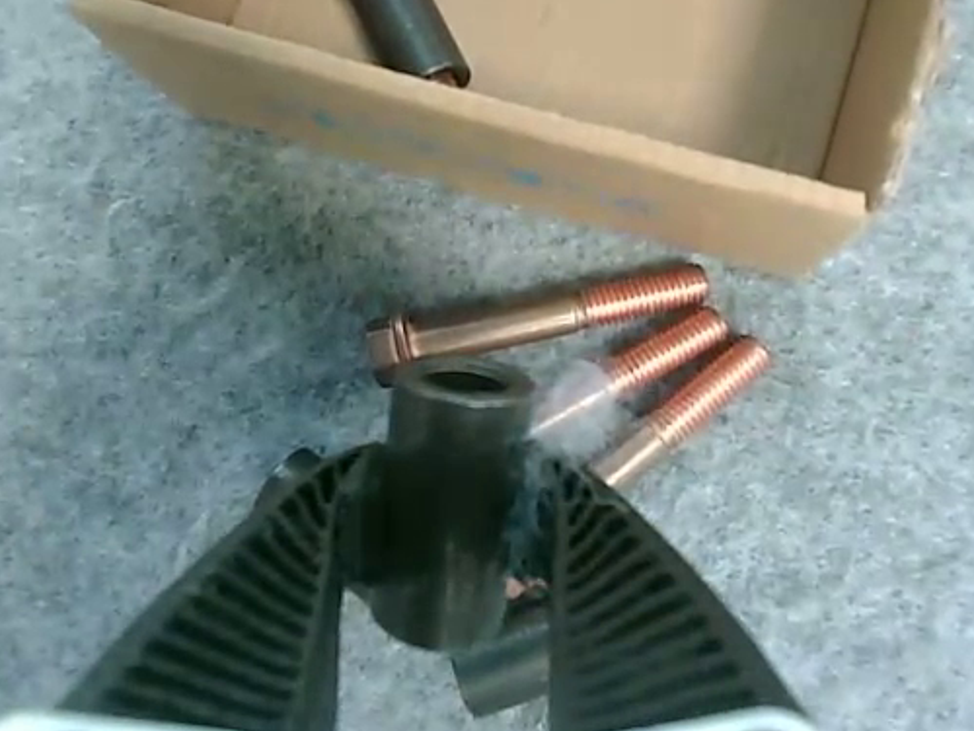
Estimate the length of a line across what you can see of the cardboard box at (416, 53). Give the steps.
Physical span ≈ 15.3 cm
Edge pixels: (119, 53), (930, 53)
Span in the image = 930 − 119 = 811 px
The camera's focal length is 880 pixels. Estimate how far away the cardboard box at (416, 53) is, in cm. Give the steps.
Distance = focal length × physical span ÷ span in the image = 880 × 15.3 ÷ 811 = 16.6 cm
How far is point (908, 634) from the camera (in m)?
0.18
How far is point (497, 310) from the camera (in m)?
0.19
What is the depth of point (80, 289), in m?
0.21
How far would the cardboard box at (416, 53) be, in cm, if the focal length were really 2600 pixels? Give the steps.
Distance = focal length × physical span ÷ span in the image = 2600 × 15.3 ÷ 811 = 49.1 cm
